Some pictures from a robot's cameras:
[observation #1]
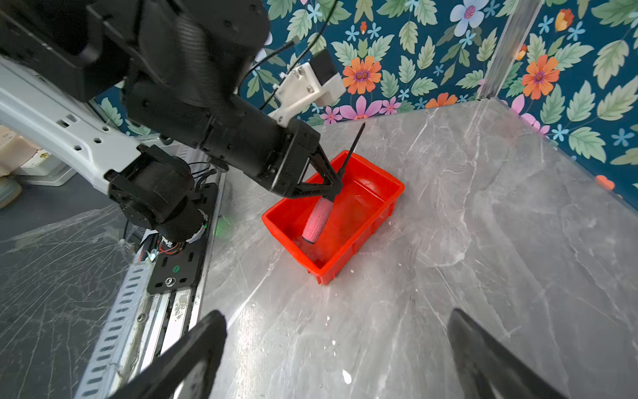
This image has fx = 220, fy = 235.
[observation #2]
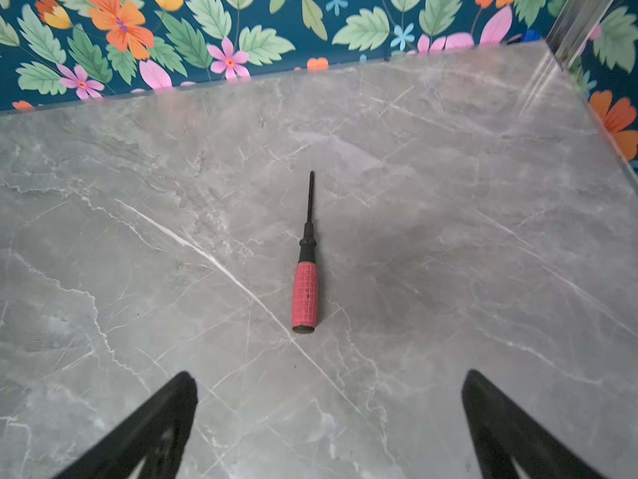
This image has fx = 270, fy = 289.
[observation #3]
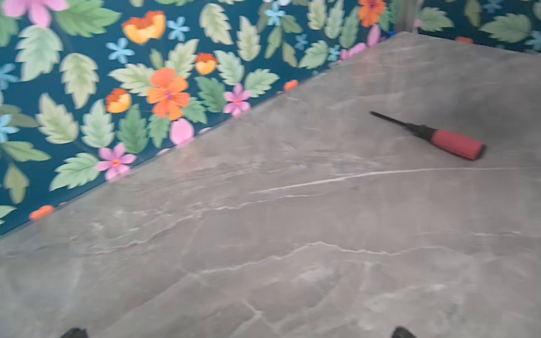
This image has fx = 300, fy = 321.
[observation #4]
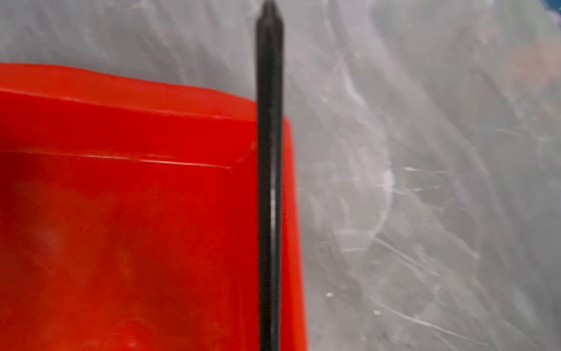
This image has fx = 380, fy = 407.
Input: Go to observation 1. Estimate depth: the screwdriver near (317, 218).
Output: 11.1 inches
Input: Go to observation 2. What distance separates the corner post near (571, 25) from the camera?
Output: 12.1 inches
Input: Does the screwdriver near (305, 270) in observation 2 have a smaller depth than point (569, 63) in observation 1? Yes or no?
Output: yes
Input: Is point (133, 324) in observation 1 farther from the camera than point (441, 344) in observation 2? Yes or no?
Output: yes
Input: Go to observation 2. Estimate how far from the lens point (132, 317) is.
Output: 10.3 inches
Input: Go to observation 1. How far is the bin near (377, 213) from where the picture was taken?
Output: 12.9 inches
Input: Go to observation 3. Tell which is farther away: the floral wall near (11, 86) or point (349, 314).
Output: the floral wall near (11, 86)
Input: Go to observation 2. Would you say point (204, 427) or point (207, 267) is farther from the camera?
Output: point (207, 267)
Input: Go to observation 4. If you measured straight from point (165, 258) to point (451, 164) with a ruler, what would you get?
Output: 9.4 inches
